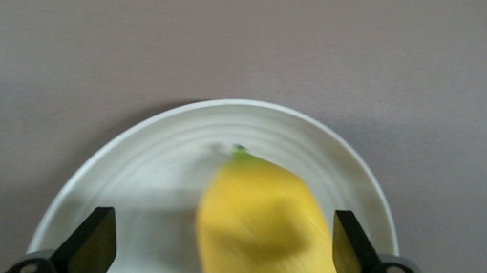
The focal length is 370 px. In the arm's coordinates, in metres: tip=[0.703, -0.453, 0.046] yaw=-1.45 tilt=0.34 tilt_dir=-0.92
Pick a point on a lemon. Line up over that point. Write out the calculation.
Lemon: at (263, 232)
Spot straight below the gripper: (225, 228)
Error right in the image: about 0.014 m
Error up in the image: about 0.000 m
Image right, in the arm's axes = (cos(yaw), sin(yaw)) = (cos(-1.45), sin(-1.45)) = (0.121, -0.993)
Image up, in the arm's axes = (-sin(yaw), cos(yaw)) = (0.993, 0.121)
Move = error right * image right + error up * image up = 0.014 * (0.121, -0.993) + 0.000 * (0.993, 0.121) = (0.002, -0.014) m
Target = tip + move = (0.703, -0.453) + (0.002, -0.014) = (0.705, -0.467) m
Length of the move = sqrt(0.002^2 + (-0.014)^2) = 0.014 m
Lined up before the move (within 0.02 m)? 0.014 < 0.02, so yes
